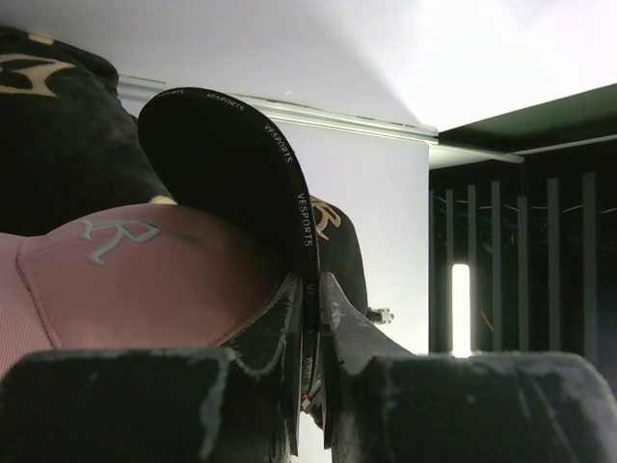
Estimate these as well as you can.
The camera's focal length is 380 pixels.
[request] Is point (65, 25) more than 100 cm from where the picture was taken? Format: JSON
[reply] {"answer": false}
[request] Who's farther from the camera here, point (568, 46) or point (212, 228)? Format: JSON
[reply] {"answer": "point (568, 46)"}
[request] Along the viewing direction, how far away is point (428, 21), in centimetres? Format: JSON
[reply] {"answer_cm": 42.8}
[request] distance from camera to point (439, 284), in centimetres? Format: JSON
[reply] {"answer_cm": 220.8}
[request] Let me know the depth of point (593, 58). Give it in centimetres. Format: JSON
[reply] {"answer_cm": 52.2}
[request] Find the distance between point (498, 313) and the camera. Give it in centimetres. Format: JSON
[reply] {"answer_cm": 188.8}
